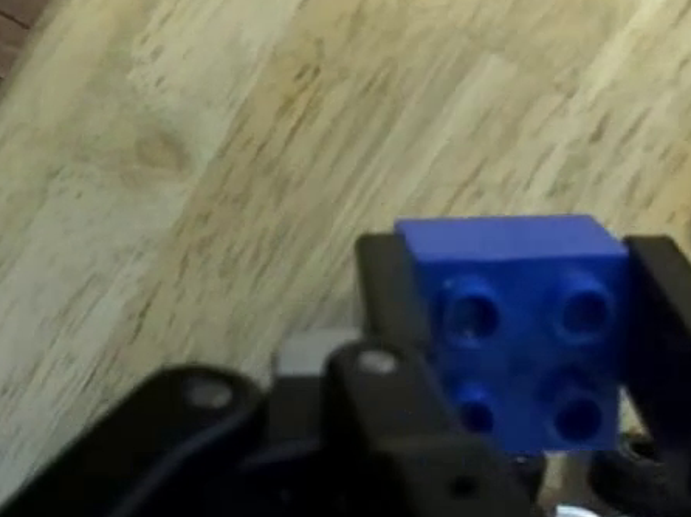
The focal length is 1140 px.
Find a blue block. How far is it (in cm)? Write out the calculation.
Location: (524, 276)
Opposite edges: (512, 217), (519, 452)
Size in pixels = √((519 − 512)² + (452 − 217)²) = 235 px
Real size ≈ 3.4 cm
Depth = focal length × real size ÷ size in pixels = 1140 × 3.4 ÷ 235 = 16.5 cm
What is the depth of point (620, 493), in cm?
25.4
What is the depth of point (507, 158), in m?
0.257
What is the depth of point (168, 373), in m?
0.122
